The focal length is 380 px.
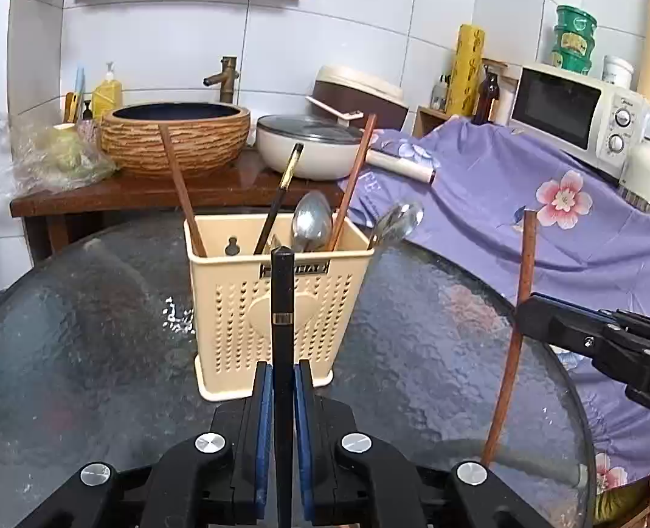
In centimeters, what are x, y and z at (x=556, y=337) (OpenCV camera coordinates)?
(10.4, 3.1, 14.1)

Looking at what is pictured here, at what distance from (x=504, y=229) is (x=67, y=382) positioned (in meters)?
0.918

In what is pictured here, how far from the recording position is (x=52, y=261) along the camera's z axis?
17.74 inches

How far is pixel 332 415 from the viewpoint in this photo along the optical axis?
9.0 cm

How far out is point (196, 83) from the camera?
1036mm

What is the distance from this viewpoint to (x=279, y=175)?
0.914 meters

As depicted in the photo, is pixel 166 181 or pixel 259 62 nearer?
pixel 166 181

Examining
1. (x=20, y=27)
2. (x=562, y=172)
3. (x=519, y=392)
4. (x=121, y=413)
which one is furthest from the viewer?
(x=562, y=172)

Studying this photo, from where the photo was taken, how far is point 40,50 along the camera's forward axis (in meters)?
0.646

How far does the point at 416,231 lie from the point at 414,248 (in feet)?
0.740

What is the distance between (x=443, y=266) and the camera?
640 millimetres

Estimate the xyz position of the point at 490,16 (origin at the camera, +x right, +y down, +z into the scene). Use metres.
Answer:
(0.675, -0.963, 1.120)

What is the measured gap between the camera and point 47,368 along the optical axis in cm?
29.7

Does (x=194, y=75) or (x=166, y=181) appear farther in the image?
(x=194, y=75)

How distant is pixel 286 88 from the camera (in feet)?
3.777

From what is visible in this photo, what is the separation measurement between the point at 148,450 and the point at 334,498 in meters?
0.267

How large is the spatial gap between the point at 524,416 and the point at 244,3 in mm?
1248

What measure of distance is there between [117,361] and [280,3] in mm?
1150

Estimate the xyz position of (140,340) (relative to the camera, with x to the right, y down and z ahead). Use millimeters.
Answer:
(-200, 84, 366)

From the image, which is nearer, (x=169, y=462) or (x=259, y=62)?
(x=169, y=462)

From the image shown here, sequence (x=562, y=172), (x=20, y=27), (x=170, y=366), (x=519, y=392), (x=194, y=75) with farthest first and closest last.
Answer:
1. (x=194, y=75)
2. (x=562, y=172)
3. (x=20, y=27)
4. (x=519, y=392)
5. (x=170, y=366)

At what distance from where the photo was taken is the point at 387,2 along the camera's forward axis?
1092mm

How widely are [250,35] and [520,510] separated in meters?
1.265
